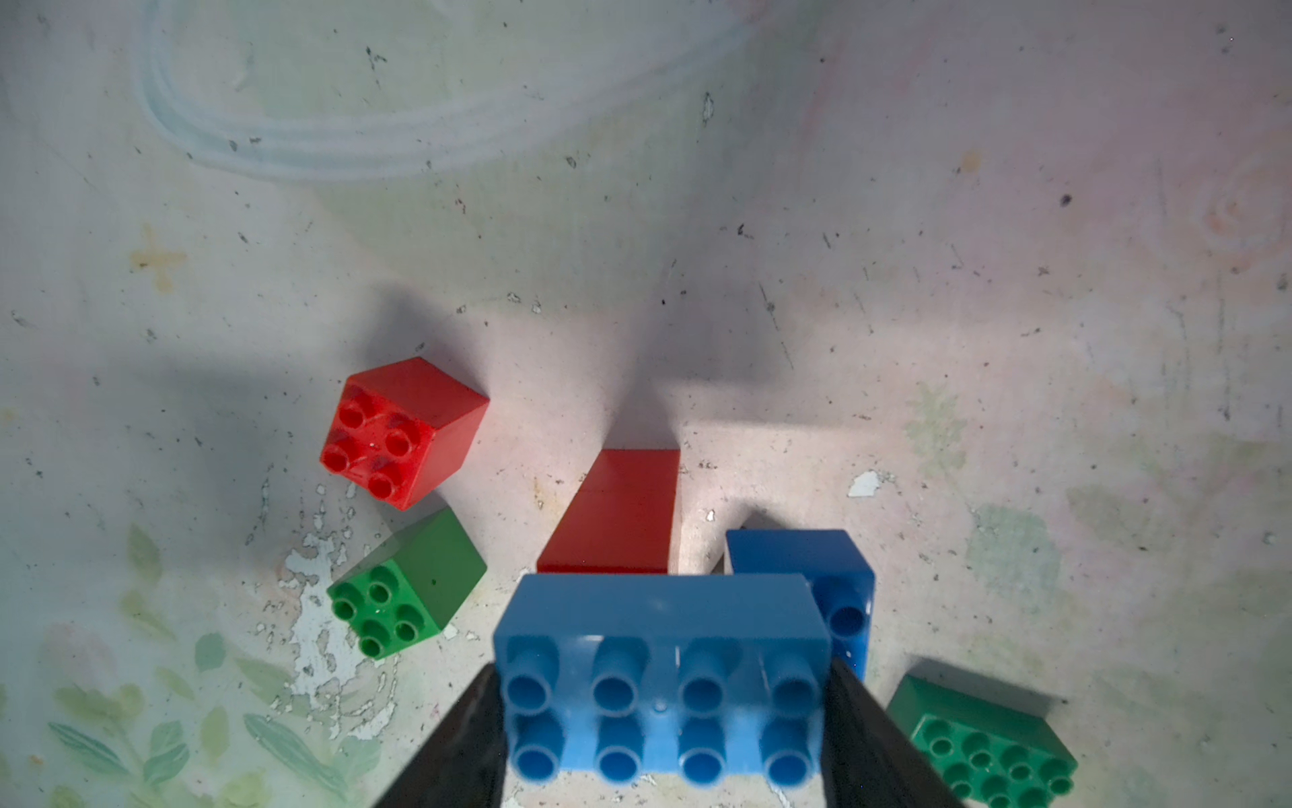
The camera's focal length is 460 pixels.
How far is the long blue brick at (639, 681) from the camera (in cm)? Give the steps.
Actual span ≈ 5.3 cm
Edges: (503, 681), (825, 681)
Apparent span = 825 - 503 = 322 px
Distance from the camera = focal length * actual span / apparent span = 460 * 5.3 / 322 = 7.6 cm
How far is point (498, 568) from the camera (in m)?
0.20
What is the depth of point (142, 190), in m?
0.18
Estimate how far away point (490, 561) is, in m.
0.20
